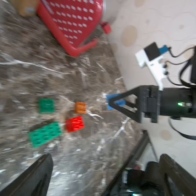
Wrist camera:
<question>Is the gripper more to the left than the brick seen at (109, 98) is? Return a boolean.</question>
<answer>True</answer>
<question>What is the forward (approach-axis) distance from the jaw tips to the brick seen at (109, 98)?</question>
<answer>Approximately 15.6 cm.</answer>
